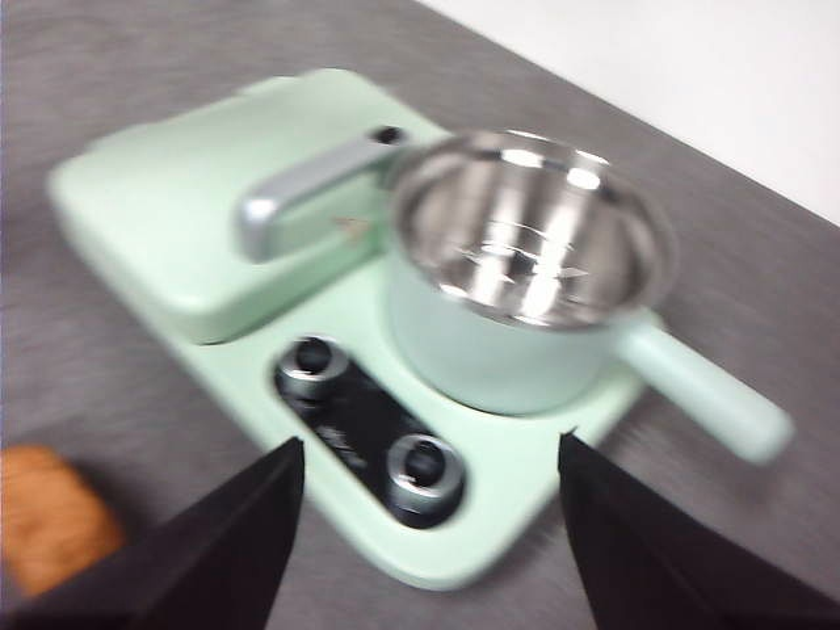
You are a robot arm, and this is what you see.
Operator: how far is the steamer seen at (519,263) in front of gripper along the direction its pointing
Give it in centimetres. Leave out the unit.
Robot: 27.0
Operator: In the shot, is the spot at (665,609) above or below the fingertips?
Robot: below
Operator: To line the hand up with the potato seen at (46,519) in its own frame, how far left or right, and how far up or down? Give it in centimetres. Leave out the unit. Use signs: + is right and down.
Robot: [-18.7, 12.6]
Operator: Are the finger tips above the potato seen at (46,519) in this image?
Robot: yes
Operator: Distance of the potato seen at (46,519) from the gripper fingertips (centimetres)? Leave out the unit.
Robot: 26.0
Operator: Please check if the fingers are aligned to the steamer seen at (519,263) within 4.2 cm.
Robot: no
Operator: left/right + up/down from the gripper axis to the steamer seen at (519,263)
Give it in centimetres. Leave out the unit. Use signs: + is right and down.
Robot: [5.8, 3.8]
